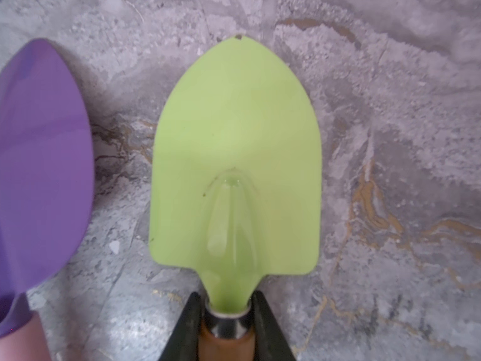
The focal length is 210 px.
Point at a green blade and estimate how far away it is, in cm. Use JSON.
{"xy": [250, 152], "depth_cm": 9.0}
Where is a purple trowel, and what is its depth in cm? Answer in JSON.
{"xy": [19, 197], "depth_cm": 7.7}
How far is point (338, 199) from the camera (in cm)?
9.9
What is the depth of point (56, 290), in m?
0.10
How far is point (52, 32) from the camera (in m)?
0.10
